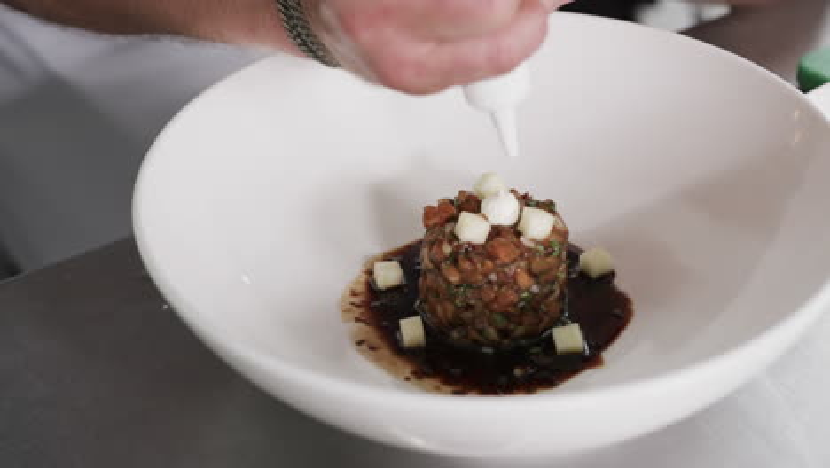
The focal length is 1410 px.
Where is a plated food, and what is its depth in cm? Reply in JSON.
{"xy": [488, 296], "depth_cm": 59.7}
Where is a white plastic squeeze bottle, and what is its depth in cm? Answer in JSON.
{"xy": [502, 103], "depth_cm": 56.3}
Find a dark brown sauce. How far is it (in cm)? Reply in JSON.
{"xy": [483, 362], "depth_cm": 60.9}
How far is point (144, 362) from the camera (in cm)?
63.1
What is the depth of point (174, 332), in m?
0.645
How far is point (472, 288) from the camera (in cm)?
59.7
